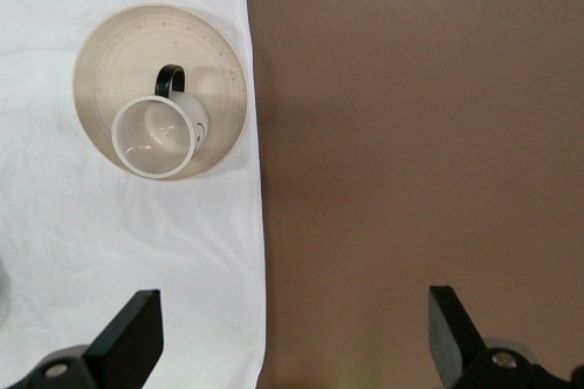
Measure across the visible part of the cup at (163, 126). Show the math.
True size ≈ 11.3 cm
Edges: (124, 164), (193, 97)
Apparent size = √((193 − 124)² + (164 − 97)²) = 96 px
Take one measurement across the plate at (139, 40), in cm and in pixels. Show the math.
True size ≈ 22.4 cm
Edges: (74, 92), (247, 92)
Apparent size = 247 − 74 = 173 px
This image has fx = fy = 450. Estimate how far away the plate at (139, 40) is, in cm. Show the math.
Distance from the camera = focal length × true size / apparent size = 450 × 22.4 / 173 = 58.3 cm
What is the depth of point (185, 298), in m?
0.653
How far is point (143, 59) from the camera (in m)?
0.584
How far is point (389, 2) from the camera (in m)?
0.574
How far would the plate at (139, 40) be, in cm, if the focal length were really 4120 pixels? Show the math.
Distance from the camera = focal length × true size / apparent size = 4120 × 22.4 / 173 = 533.5 cm
